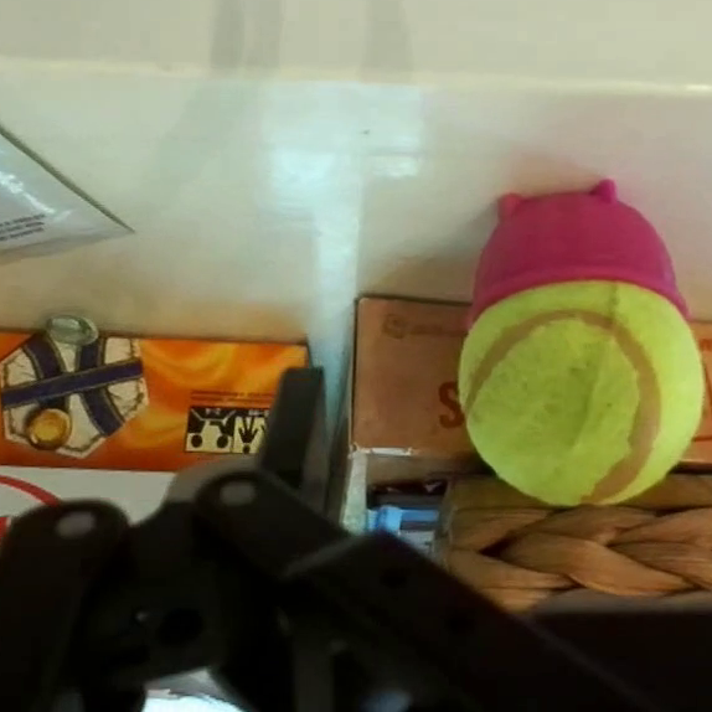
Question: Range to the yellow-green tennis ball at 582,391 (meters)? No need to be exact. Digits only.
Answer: 0.22

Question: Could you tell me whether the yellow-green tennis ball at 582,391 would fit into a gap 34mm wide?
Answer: No

